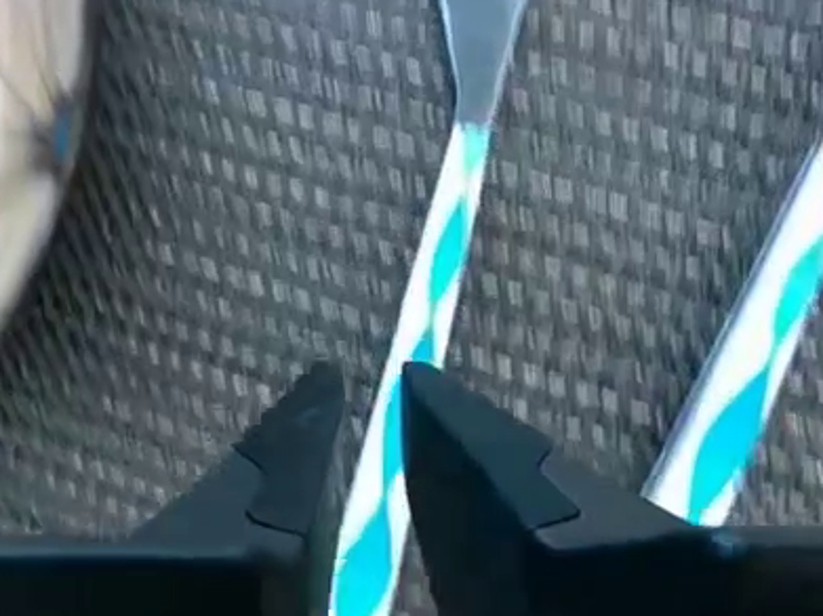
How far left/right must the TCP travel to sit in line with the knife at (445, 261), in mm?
13 millimetres to the right to line up with the knife at (445, 261).

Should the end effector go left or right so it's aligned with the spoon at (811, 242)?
For the spoon at (811, 242), it's right.

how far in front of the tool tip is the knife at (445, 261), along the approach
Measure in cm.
Approximately 3.2 centimetres.

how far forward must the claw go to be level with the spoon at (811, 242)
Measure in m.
0.021 metres or so.

